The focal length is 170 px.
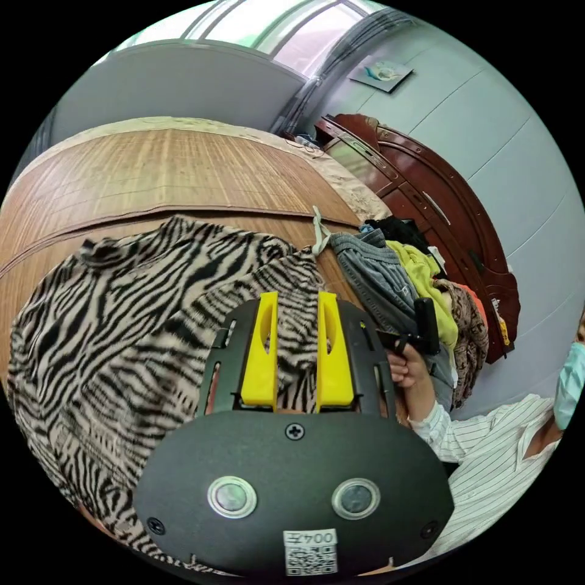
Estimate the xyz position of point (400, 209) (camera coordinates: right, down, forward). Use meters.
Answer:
(0.766, -0.654, 1.024)

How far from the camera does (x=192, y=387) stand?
183 mm

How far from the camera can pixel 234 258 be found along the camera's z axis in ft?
1.036

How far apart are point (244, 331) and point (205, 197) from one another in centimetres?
41.2

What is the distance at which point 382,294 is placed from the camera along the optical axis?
42.7 centimetres

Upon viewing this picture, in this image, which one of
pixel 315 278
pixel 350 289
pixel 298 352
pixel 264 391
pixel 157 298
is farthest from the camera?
pixel 350 289

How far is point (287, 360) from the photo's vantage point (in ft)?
0.866

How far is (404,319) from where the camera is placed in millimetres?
410

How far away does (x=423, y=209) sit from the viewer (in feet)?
3.038

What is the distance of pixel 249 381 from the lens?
0.221 ft

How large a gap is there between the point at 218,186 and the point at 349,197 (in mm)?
823

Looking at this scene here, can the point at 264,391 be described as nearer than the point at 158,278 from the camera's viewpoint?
Yes

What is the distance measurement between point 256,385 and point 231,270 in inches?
10.66

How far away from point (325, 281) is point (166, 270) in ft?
1.119

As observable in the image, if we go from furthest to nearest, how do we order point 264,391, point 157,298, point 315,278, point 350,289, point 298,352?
point 350,289, point 315,278, point 298,352, point 157,298, point 264,391

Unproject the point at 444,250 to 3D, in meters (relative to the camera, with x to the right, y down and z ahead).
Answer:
(1.005, -0.328, 0.871)

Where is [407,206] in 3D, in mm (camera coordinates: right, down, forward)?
(815, -672, 990)

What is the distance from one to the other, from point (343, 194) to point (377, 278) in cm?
74.0

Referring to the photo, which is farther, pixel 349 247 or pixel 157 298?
pixel 349 247

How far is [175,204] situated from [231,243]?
16.5 centimetres

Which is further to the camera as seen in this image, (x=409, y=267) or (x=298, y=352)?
(x=409, y=267)

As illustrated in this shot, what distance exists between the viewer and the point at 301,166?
2.696ft

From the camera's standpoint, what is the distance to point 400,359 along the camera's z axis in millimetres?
284
